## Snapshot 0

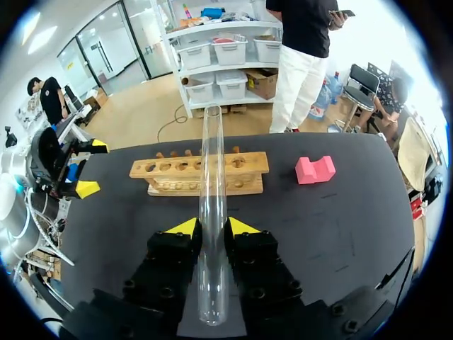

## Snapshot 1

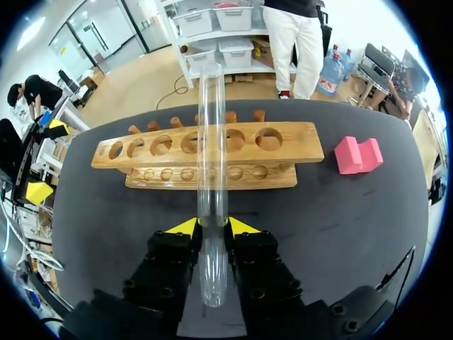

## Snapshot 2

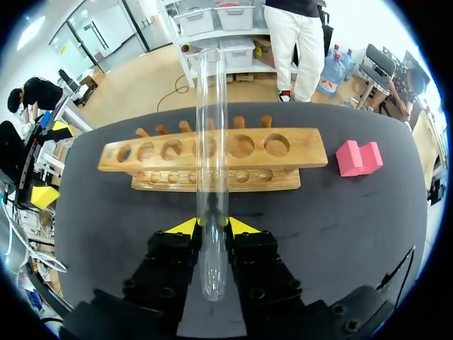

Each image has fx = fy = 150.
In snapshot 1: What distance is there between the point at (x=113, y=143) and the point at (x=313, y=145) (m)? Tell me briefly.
Straight line: 0.199 m.
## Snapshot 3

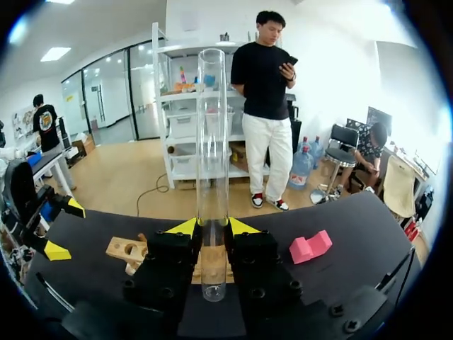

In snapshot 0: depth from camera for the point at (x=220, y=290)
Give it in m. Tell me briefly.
0.081 m or so.
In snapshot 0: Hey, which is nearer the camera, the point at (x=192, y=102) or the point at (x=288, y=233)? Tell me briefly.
It looks like the point at (x=288, y=233) is nearer.
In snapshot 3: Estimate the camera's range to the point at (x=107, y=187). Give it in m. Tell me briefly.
Close to 1.655 m.
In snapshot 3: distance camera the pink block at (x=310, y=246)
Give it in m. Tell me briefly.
It's 0.229 m away.
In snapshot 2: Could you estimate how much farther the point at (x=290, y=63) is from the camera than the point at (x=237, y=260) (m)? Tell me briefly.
Roughly 0.798 m farther from the camera.
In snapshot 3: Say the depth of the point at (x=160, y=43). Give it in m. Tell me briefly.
Looks like 2.019 m.
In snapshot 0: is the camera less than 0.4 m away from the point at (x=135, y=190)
yes
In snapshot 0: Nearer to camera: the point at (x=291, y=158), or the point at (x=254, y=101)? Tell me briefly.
The nearer one is the point at (x=291, y=158).
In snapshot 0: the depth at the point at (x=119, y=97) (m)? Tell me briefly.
Its depth is about 2.642 m.
